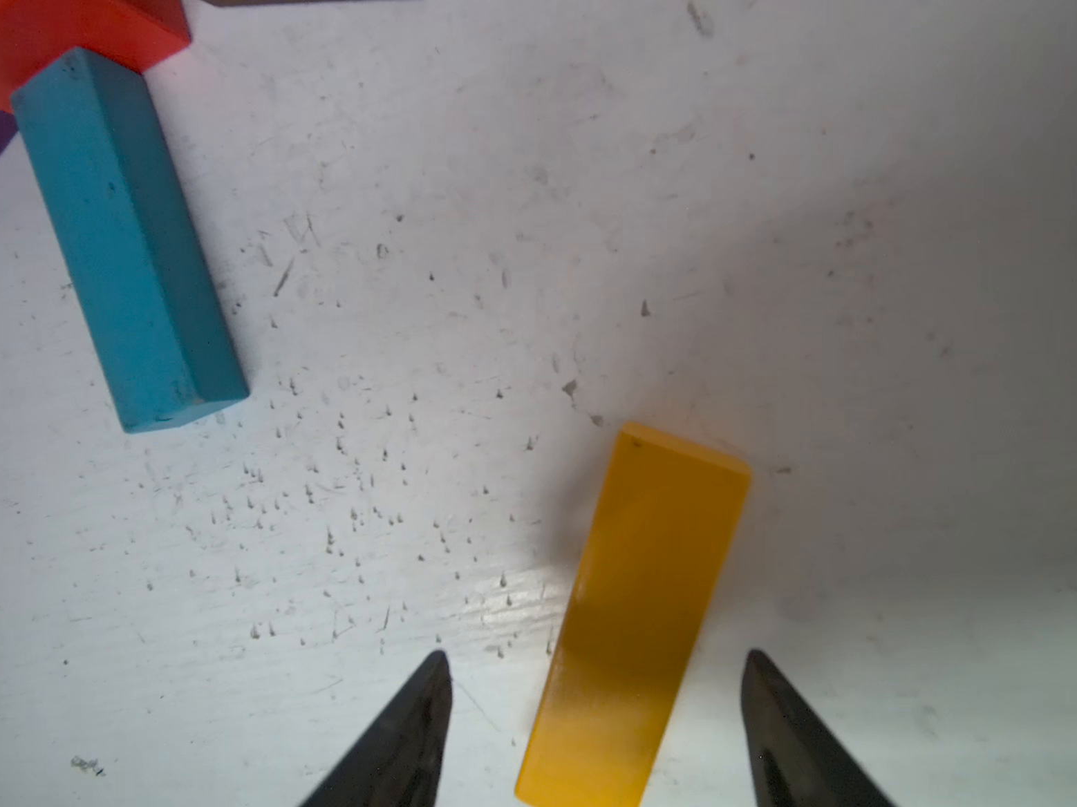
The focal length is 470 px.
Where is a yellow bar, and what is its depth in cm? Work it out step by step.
Location: (677, 488)
Opposite edges: (566, 613), (690, 653)
Apparent size = sqrt((690 - 566)**2 + (653 - 613)**2) = 130 px
Physical size ~ 2.8 cm
Distance from the camera = focal length * physical size / apparent size = 470 * 2.8 / 130 = 10.1 cm
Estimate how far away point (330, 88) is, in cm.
11.9
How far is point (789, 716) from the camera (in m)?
0.075
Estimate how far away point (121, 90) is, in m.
0.124
